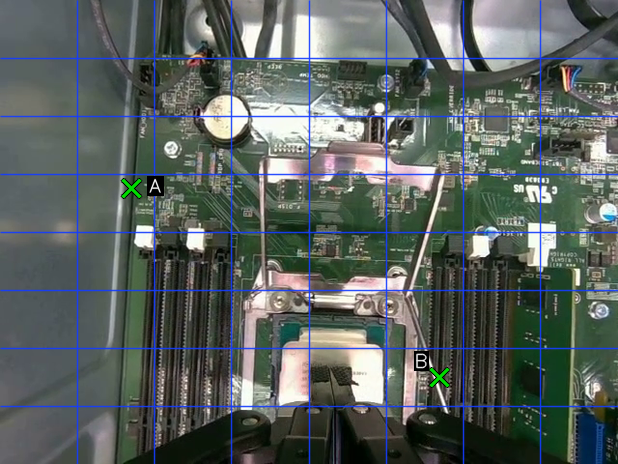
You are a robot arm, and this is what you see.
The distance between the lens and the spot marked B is one hundred sixty-seven millimetres.
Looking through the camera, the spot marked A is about one hundred sixty-nine millimetres away.
